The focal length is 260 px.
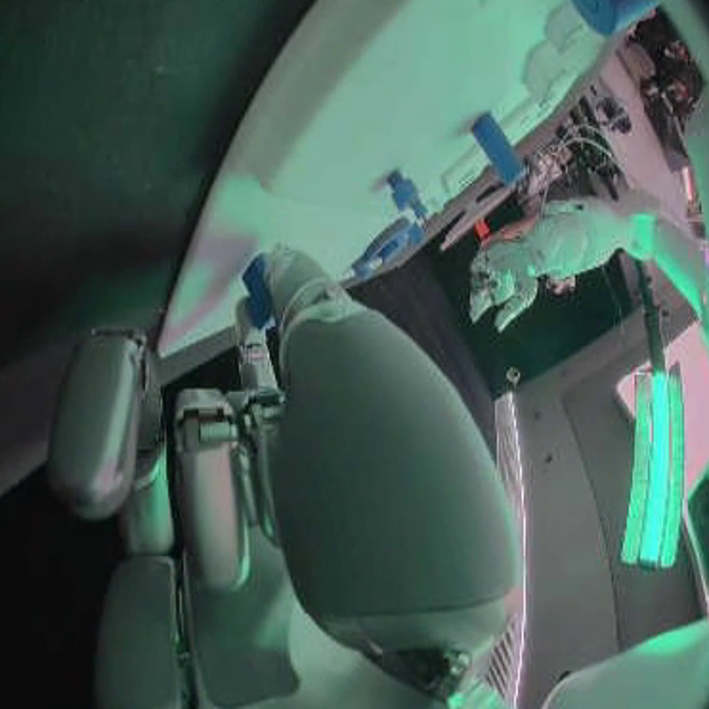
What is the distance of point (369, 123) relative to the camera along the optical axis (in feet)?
0.248

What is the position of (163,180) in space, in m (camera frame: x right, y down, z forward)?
(-0.057, -0.044, 0.058)

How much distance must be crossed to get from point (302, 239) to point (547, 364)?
322.7 cm

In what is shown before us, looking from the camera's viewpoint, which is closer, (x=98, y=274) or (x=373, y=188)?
(x=98, y=274)

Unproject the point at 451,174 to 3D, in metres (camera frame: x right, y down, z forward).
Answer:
(0.099, -0.139, 0.224)

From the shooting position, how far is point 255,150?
0.222ft

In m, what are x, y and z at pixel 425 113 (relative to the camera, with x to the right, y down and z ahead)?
(0.032, -0.080, 0.090)

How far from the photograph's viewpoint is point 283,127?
62 millimetres

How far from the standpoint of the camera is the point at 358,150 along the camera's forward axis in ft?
0.280

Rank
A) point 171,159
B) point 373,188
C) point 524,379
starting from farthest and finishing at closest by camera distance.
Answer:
point 524,379
point 373,188
point 171,159

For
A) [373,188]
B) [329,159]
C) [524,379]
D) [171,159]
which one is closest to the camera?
[171,159]

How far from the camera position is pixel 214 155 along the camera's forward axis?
67mm

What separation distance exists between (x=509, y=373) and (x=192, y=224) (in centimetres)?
337.5

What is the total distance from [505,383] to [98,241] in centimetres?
340.4

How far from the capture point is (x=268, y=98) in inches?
2.30

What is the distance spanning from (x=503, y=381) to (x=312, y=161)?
10.945 ft

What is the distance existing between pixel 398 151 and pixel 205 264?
97 millimetres

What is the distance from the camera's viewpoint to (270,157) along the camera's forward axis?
6.8 cm

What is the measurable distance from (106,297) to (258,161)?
73mm

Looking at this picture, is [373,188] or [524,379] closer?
[373,188]

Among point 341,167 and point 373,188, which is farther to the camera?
point 373,188

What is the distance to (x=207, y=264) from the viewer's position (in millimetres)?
101

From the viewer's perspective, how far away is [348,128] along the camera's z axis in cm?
7.2
